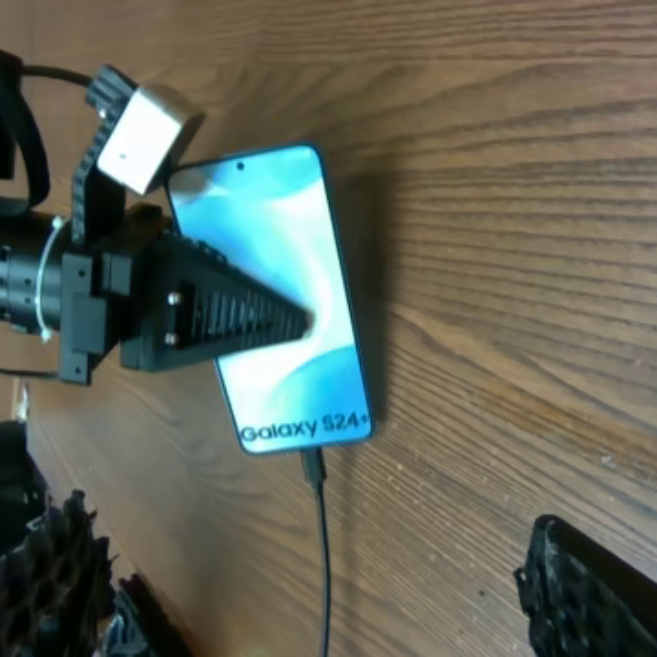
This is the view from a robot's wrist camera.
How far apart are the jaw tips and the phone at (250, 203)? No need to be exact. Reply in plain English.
From the fingertips, the distance to the phone at (250, 203) comes to 20 centimetres.
